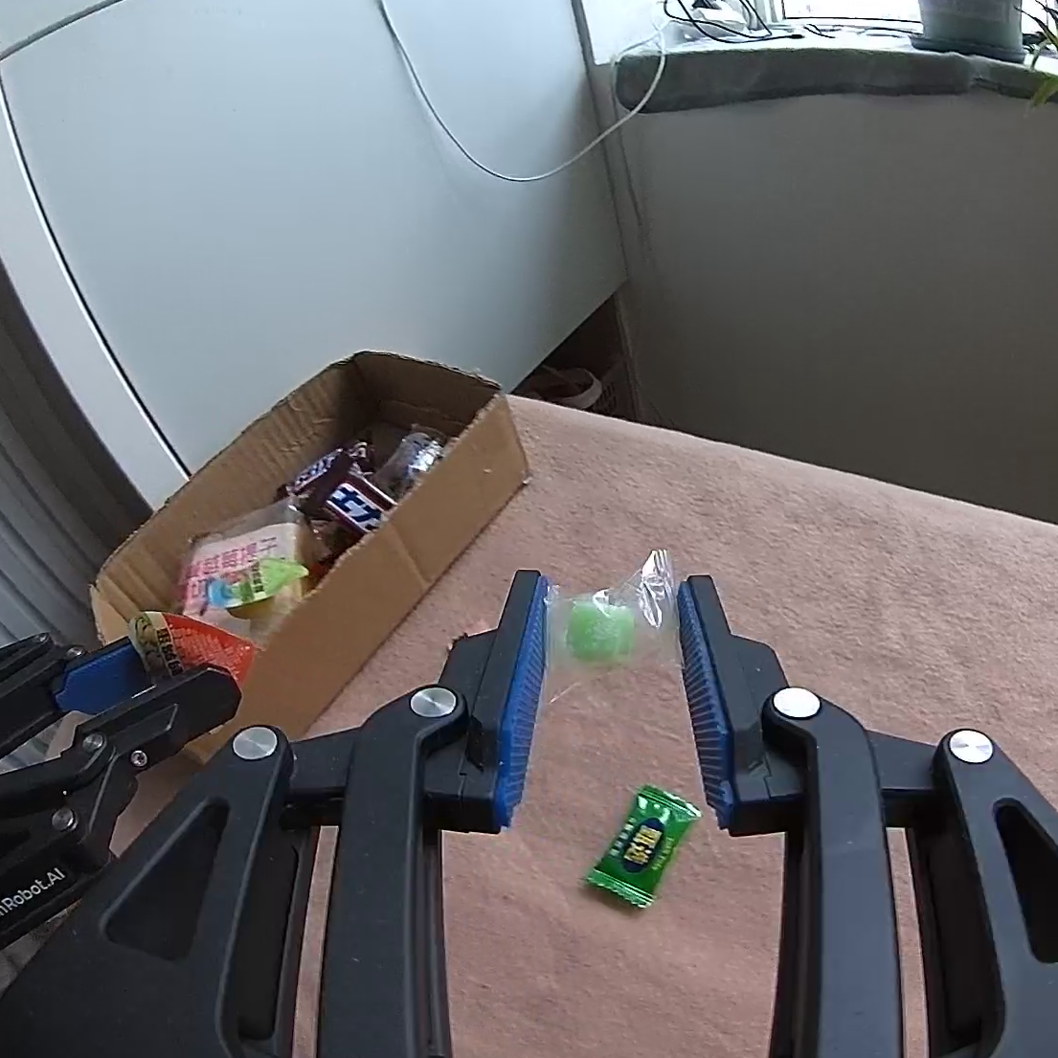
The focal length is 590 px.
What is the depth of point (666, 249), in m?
0.769
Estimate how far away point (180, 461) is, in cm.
35.6
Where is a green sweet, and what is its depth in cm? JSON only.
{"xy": [599, 633], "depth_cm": 11.6}
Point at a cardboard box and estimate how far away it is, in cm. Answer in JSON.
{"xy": [387, 573], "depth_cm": 26.8}
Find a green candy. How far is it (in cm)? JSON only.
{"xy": [658, 823], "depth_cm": 18.7}
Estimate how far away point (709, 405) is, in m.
0.903
